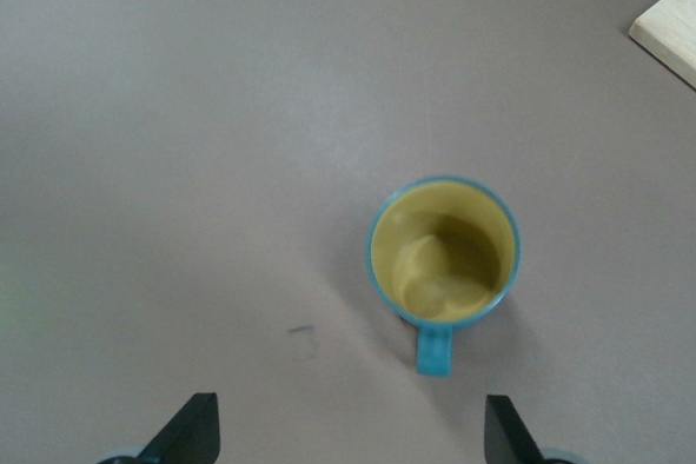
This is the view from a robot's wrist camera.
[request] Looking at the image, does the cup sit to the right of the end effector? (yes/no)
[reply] Yes.
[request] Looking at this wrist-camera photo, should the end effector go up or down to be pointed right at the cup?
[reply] Up.
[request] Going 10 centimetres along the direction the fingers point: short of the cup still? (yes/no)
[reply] Yes.
